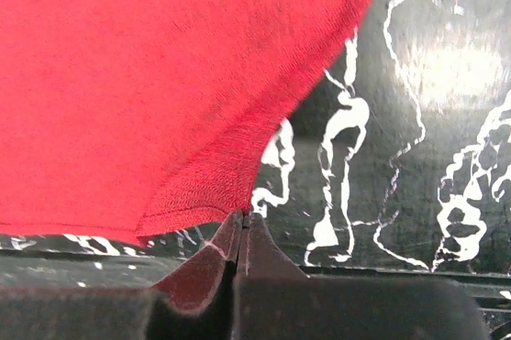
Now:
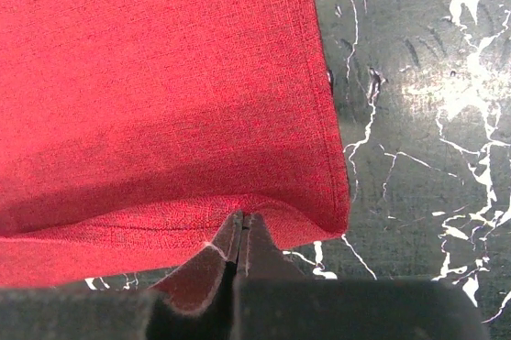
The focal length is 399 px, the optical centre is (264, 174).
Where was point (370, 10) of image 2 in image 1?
out of view
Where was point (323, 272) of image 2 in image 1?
[352, 100]
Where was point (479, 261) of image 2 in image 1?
out of view
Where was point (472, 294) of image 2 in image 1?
out of view
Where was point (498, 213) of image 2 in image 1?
out of view
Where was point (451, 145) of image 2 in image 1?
out of view
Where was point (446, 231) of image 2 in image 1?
out of view
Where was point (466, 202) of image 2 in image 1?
out of view
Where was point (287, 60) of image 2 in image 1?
out of view
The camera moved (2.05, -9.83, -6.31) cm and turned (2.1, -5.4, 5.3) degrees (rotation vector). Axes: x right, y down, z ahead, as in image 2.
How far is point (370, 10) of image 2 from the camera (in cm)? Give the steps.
In image 1: out of view, so can't triangulate
Depth ≈ 18.2 cm
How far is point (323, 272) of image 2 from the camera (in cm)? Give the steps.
In image 1: (352, 100)
Lens distortion: small
With the camera's turn undone = (352, 100) rotated by (-2.1, 5.4, -5.3) degrees = (385, 104)
Disparity in y = 104 − 272 = -168 px
Pixels from centre = 104 − 174 = -70 px
Depth = (focal length × move down − pixels from centre × move ahead) ÷ disparity = (399 × (-9.83) − (-70) × (-6.31)) ÷ (-168) = (-3922.17 − 441.7) ÷ (-168) = -4363.87 ÷ (-168) = 26.0 cm
